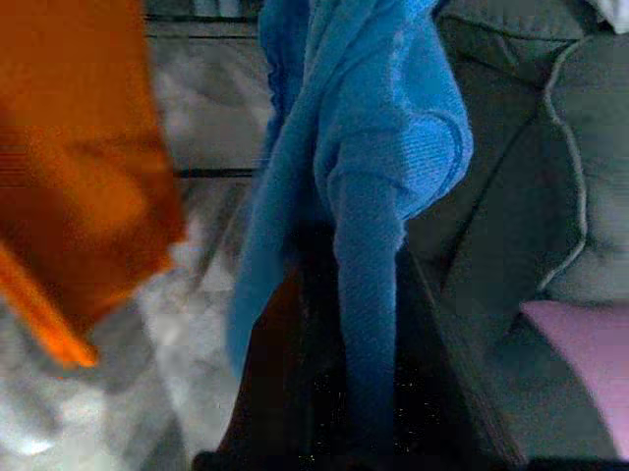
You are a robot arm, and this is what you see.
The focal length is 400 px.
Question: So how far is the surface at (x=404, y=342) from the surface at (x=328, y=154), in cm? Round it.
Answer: 4 cm.

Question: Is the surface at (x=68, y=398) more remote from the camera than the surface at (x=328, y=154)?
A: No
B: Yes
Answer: B

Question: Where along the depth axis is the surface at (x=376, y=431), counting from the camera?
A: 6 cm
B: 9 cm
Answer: A

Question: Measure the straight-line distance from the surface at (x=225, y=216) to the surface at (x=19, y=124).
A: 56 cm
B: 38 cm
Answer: A

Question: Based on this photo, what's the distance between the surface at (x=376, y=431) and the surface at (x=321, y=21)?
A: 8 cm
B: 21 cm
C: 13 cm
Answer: A

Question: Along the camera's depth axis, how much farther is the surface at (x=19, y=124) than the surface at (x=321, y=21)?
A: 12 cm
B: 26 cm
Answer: B

